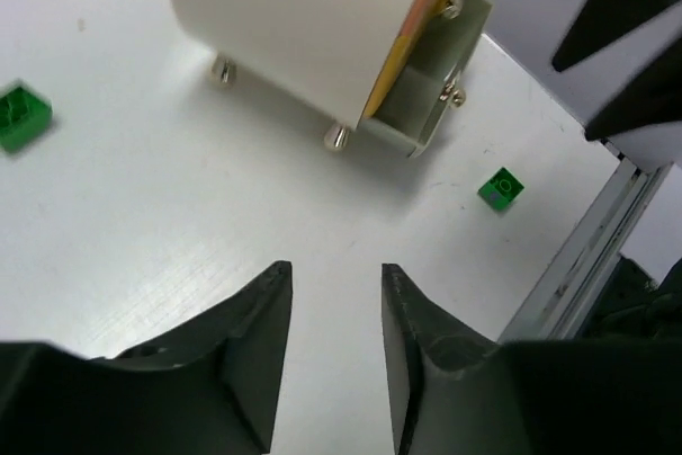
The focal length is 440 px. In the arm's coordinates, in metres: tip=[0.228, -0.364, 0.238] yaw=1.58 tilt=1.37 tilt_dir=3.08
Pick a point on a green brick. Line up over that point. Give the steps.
Green brick: at (499, 193)
Going straight down, the gripper lands at: (256, 369)
Gap right in the image ≈ 0.221 m
Gap up in the image ≈ 0.176 m
Image right, in the arm's axes = (cos(yaw), sin(yaw)) = (cos(1.58), sin(1.58)) = (-0.009, 1.000)
Image up, in the arm's axes = (-sin(yaw), cos(yaw)) = (-1.000, -0.009)
Move = gap right × image right + gap up × image up = 0.221 × (-0.009, 1.000) + 0.176 × (-1.000, -0.009) = (-0.178, 0.219) m
New position = tip + move = (0.228, -0.364) + (-0.178, 0.219) = (0.050, -0.145) m
Length of the move = √((-0.178)² + 0.219²) = 0.282 m
Lined up already (within 0.02 m)? 0.282 ≥ 0.02, so no
